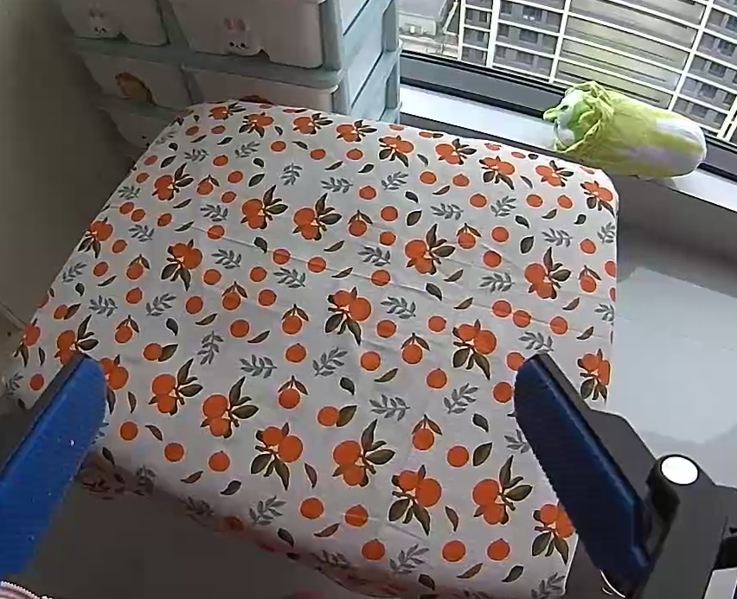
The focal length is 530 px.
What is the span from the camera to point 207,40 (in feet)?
2.704

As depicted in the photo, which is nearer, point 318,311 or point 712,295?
point 318,311

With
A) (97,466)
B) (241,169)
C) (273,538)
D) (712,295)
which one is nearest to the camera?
(273,538)

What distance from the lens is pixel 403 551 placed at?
452mm

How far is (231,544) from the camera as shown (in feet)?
3.400

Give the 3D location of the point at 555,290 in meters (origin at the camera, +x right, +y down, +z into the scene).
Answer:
(0.210, -0.005, 0.572)

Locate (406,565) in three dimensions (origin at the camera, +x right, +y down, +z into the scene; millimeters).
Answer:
(40, 246, 447)

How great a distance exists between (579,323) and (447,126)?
35.05 inches

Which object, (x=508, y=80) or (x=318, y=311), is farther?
(x=508, y=80)

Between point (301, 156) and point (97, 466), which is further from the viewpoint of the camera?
point (301, 156)

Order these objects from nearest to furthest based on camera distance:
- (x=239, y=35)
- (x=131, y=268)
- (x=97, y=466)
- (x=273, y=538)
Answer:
(x=273, y=538)
(x=97, y=466)
(x=131, y=268)
(x=239, y=35)

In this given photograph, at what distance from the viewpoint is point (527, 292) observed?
57.2 cm

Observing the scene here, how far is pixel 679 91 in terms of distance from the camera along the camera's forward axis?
1216 mm

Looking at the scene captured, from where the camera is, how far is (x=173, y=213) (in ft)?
2.067

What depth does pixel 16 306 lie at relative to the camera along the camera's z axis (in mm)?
1151

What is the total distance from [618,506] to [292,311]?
1.653ft

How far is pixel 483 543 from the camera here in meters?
0.452

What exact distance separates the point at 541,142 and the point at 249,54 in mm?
786

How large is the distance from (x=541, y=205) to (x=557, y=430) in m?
0.570

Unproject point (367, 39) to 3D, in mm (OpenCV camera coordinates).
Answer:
(5, -508, 959)

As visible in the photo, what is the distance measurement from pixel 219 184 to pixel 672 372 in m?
1.142

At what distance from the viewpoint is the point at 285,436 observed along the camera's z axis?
504 mm

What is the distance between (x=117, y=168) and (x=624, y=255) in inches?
56.22
